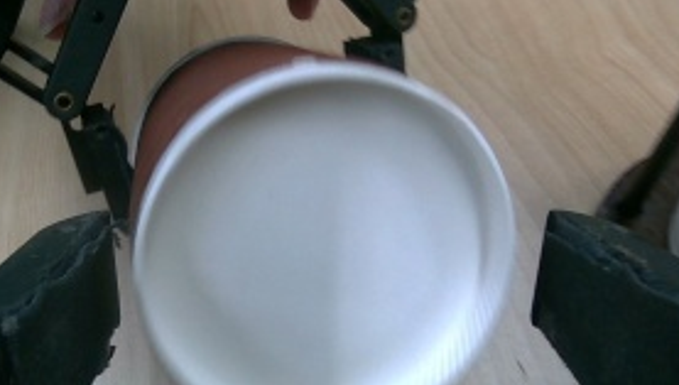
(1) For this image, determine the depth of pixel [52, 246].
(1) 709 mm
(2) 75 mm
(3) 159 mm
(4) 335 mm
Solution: (2)
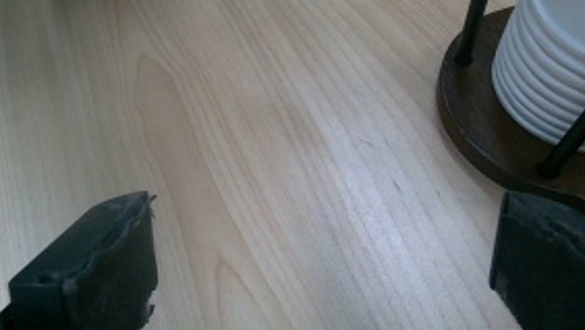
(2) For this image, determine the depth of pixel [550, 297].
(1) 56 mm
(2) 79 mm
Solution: (2)
